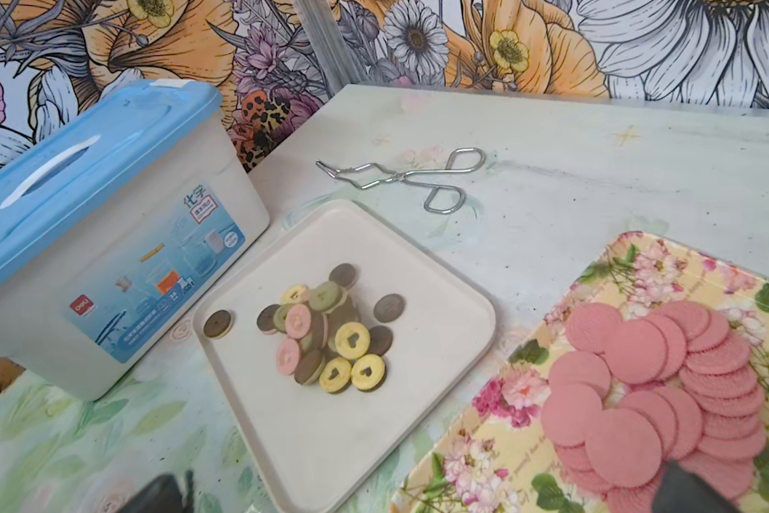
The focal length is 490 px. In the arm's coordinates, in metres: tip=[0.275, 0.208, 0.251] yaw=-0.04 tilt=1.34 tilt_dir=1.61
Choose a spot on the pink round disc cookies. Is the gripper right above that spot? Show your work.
Pink round disc cookies: at (646, 399)
Going straight down, the gripper lands: below the picture
Gap right in the picture ≈ 0.071 m
Gap up in the picture ≈ 0.127 m
Picture right, in the arm's axes = (cos(yaw), sin(yaw)) = (cos(-0.04), sin(-0.04)) = (0.999, -0.040)
Picture up, in the arm's axes = (-sin(yaw), cos(yaw)) = (0.040, 0.999)
Move = gap right × picture right + gap up × picture up = 0.071 × (0.999, -0.040) + 0.127 × (0.040, 0.999) = (0.076, 0.124) m
Target = tip + move = (0.275, 0.208) + (0.076, 0.124) = (0.351, 0.332) m
Length of the move = √(0.076² + 0.124²) = 0.145 m
Lined up (within 0.02 m)? 0.145 ≥ 0.02, so no
